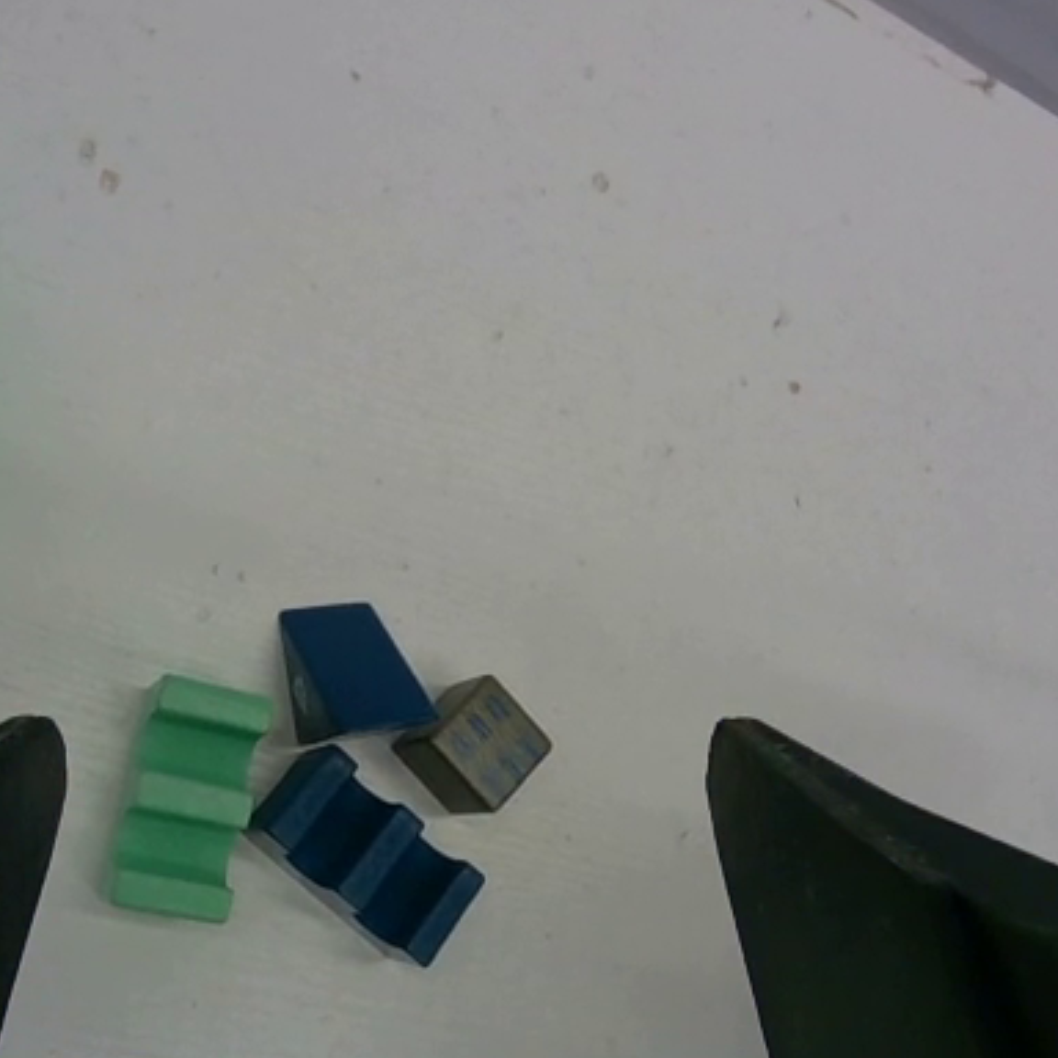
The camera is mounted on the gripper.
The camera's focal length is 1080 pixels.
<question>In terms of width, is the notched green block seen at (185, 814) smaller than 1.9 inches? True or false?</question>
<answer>True</answer>
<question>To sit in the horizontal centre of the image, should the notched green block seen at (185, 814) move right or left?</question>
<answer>right</answer>
